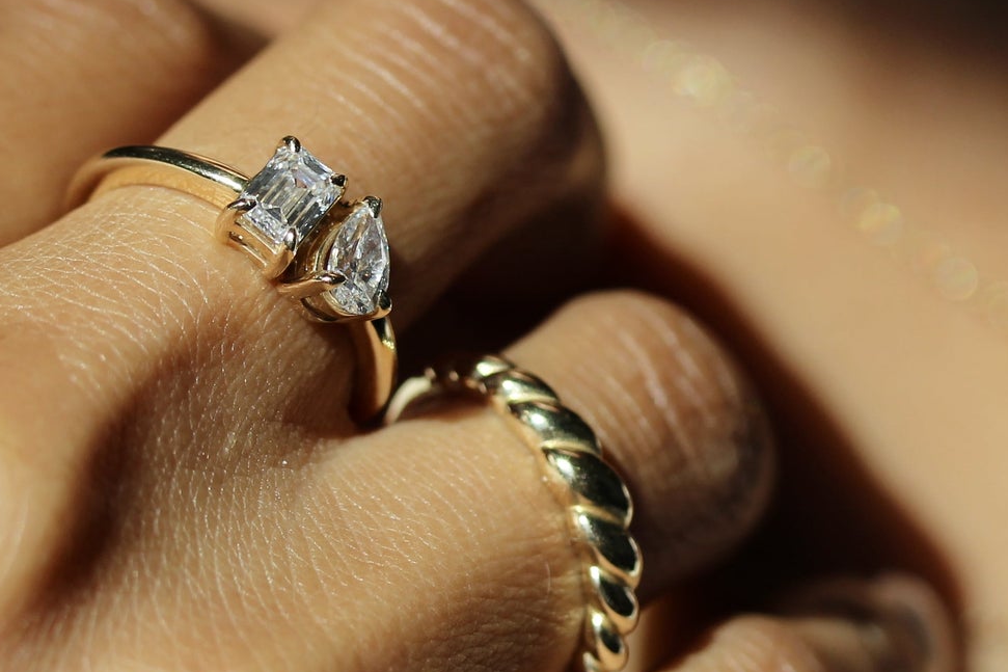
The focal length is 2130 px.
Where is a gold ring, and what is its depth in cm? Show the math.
Position in the image: (575, 487)
Edges: (478, 357), (632, 656)
Span in the image = sqrt((632 - 478)**2 + (656 - 357)**2) = 336 px
Actual span ~ 2.0 cm
Distance from the camera = focal length * actual span / span in the image = 2130 * 2.0 / 336 = 12.7 cm
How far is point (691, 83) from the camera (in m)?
0.175
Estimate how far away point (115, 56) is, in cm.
13.1
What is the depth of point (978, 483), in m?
0.172
